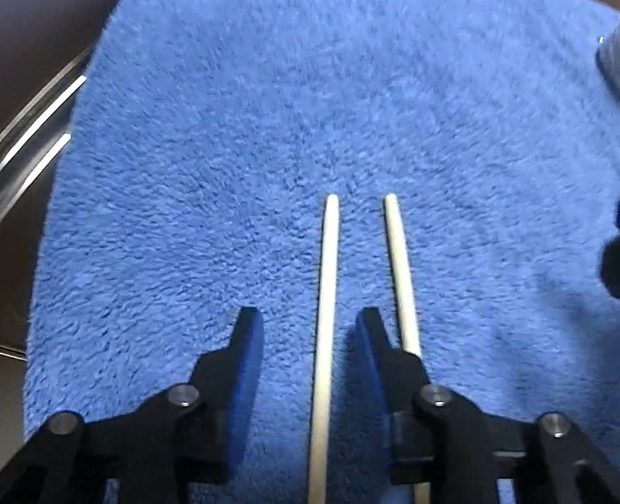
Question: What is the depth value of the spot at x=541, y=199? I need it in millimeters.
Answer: 152 millimeters

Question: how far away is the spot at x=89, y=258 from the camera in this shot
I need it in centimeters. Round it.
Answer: 13 centimeters

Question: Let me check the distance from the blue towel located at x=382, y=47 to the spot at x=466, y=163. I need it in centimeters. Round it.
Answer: 7 centimeters

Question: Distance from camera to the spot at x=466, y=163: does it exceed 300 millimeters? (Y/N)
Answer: N

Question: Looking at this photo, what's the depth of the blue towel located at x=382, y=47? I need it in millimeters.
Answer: 175 millimeters

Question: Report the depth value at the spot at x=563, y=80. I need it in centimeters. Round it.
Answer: 18 centimeters

